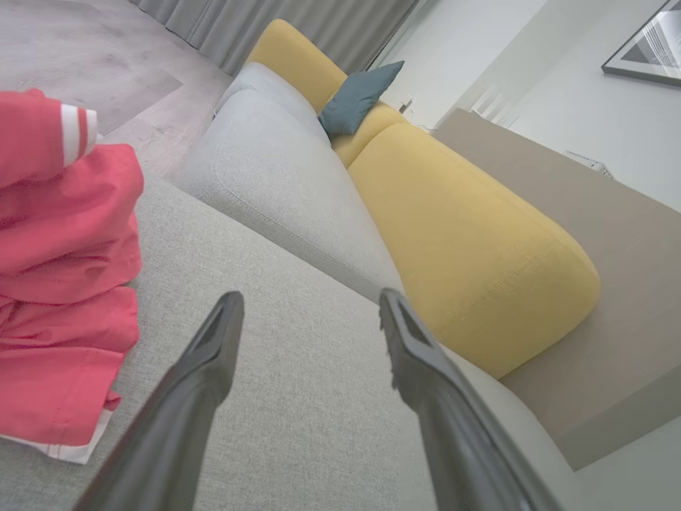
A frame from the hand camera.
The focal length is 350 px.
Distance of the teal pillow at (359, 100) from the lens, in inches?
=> approx. 73.4 inches
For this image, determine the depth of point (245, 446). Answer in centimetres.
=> approx. 21.8 centimetres
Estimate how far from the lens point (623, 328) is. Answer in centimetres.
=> approx. 81.7 centimetres
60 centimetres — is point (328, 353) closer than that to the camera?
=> yep
